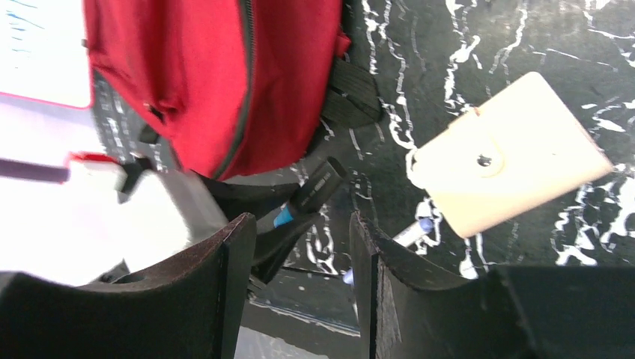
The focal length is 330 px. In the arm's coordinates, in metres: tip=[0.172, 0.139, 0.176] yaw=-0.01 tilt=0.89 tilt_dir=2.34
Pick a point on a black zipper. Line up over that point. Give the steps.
Black zipper: at (250, 41)
Spot straight below the gripper: (427, 164)
Error right in the picture ≈ -0.095 m
Error up in the picture ≈ 0.090 m
Picture right, in the arm's axes = (cos(yaw), sin(yaw)) = (cos(-0.01), sin(-0.01)) = (1.000, -0.010)
Picture up, in the arm's axes = (-sin(yaw), cos(yaw)) = (0.010, 1.000)
Move = error right × picture right + error up × picture up = -0.095 × (1.000, -0.010) + 0.090 × (0.010, 1.000) = (-0.094, 0.091) m
Goal = tip + move = (0.172, 0.139) + (-0.094, 0.091) = (0.078, 0.230) m
Distance to move = √((-0.094)² + 0.091²) = 0.131 m
Lined up to begin with (within 0.02 m)? 0.131 ≥ 0.02, so no
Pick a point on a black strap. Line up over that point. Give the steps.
Black strap: at (351, 108)
Spot straight below the gripper: (427, 164)
Error right in the picture ≈ -0.077 m
Error up in the picture ≈ 0.040 m
Picture right, in the arm's axes = (cos(yaw), sin(yaw)) = (cos(-0.01), sin(-0.01)) = (1.000, -0.010)
Picture up, in the arm's axes = (-sin(yaw), cos(yaw)) = (0.010, 1.000)
Move = error right × picture right + error up × picture up = -0.077 × (1.000, -0.010) + 0.040 × (0.010, 1.000) = (-0.077, 0.041) m
Goal = tip + move = (0.172, 0.139) + (-0.077, 0.041) = (0.095, 0.180) m
Distance to move = √((-0.077)² + 0.041²) = 0.087 m
Lined up to begin with (within 0.02 m)? 0.087 ≥ 0.02, so no
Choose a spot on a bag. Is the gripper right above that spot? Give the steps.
Bag: at (217, 65)
Spot straight below the gripper: (427, 164)
Error right in the picture ≈ -0.173 m
Error up in the picture ≈ 0.078 m
Picture right, in the arm's axes = (cos(yaw), sin(yaw)) = (cos(-0.01), sin(-0.01)) = (1.000, -0.010)
Picture up, in the arm's axes = (-sin(yaw), cos(yaw)) = (0.010, 1.000)
Move = error right × picture right + error up × picture up = -0.173 × (1.000, -0.010) + 0.078 × (0.010, 1.000) = (-0.172, 0.080) m
Goal = tip + move = (0.172, 0.139) + (-0.172, 0.080) = (0.000, 0.219) m
Distance to move = √((-0.172)² + 0.080²) = 0.190 m
Lined up (within 0.02 m)? 0.190 ≥ 0.02, so no
